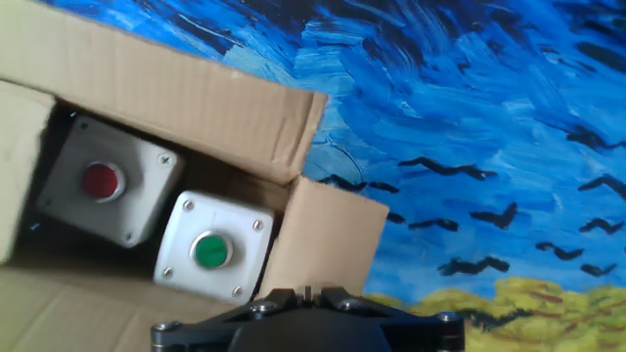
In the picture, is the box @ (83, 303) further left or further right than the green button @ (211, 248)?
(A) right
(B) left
B
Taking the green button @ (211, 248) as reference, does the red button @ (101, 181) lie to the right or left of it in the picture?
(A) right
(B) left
B
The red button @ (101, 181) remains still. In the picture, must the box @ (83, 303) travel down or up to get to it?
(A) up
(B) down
A
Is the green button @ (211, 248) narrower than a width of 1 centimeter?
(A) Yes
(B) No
B
